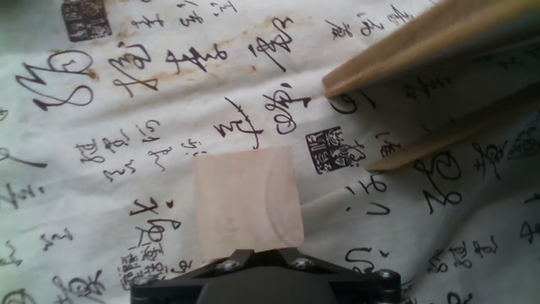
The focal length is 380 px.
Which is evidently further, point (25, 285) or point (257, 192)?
point (25, 285)

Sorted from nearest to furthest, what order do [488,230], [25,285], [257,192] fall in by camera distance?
[257,192], [25,285], [488,230]

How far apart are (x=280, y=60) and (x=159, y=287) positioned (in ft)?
0.724

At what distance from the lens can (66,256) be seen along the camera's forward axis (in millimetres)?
273

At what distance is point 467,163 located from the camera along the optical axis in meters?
0.304

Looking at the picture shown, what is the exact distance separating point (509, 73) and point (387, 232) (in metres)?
0.169

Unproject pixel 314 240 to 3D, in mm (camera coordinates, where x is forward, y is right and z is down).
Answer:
(288, 32, 69)

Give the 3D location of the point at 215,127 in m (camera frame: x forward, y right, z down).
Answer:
(0.294, -0.044, -0.017)

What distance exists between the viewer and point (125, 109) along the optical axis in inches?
11.25

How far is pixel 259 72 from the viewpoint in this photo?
298mm

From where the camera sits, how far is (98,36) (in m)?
0.286

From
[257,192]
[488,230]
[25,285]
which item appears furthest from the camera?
[488,230]

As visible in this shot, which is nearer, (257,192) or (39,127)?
(257,192)

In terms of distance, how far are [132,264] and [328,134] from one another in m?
0.177

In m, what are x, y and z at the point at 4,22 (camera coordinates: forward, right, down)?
(0.276, -0.194, -0.092)

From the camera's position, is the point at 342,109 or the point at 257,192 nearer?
the point at 257,192

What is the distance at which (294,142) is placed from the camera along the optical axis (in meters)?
0.300

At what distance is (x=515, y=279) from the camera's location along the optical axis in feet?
0.991

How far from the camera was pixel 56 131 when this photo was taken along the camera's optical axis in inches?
10.86

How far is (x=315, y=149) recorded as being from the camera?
0.302 metres

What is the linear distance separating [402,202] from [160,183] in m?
0.185

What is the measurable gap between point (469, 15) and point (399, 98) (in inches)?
7.35

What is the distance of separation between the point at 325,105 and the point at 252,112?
59mm
